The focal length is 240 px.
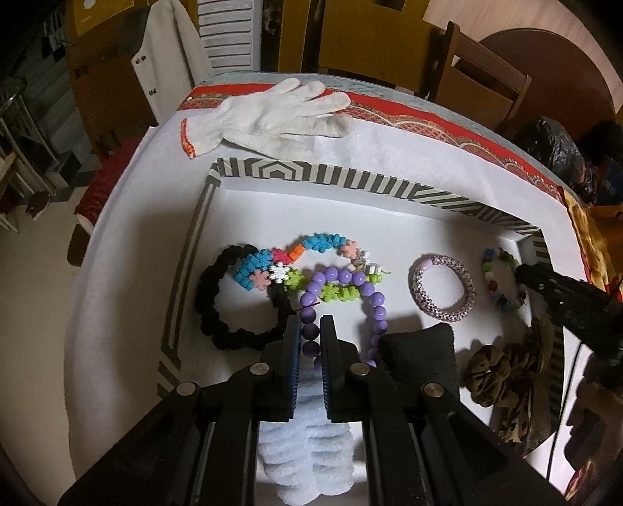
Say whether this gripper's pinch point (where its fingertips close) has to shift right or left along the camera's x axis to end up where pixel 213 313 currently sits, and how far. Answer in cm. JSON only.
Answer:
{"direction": "left", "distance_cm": 5.9}

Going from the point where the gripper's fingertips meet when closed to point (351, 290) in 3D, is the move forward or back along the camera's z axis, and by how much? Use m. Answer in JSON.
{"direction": "forward", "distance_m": 0.022}

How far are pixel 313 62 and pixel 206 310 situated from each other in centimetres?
84.3

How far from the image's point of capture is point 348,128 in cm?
21.1

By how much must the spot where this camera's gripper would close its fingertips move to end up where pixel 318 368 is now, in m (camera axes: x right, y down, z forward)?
(0.003, 0.021, -0.015)

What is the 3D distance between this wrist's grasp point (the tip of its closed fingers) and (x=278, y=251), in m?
0.052

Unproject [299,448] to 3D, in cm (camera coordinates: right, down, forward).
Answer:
(-0.6, 9.0, 8.9)

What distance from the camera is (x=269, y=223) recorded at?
170 mm

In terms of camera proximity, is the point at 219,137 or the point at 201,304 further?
the point at 219,137

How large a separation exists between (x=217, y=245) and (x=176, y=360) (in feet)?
0.274

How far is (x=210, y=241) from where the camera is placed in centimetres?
15.4

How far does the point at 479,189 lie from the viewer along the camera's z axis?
23.1cm

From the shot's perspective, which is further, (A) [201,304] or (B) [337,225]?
(B) [337,225]

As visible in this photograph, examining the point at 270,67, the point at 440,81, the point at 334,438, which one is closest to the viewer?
the point at 334,438

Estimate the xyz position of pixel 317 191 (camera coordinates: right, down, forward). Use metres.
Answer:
(0.004, -0.053, 0.176)

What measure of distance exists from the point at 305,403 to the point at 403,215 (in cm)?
16.1

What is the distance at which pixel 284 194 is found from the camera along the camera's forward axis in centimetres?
18.0

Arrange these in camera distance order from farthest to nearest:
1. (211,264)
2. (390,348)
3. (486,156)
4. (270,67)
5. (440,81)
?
(270,67) → (440,81) → (486,156) → (211,264) → (390,348)

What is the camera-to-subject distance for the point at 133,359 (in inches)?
4.81

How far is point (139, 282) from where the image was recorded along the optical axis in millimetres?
143

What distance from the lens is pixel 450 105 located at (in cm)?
54.5

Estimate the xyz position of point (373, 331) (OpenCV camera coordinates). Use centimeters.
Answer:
(4.0, 4.6, 14.9)

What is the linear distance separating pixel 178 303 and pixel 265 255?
59 mm

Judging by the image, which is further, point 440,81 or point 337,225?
point 440,81

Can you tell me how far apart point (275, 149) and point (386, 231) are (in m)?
0.120

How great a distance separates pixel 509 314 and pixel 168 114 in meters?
0.864

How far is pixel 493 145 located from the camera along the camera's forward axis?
296 millimetres
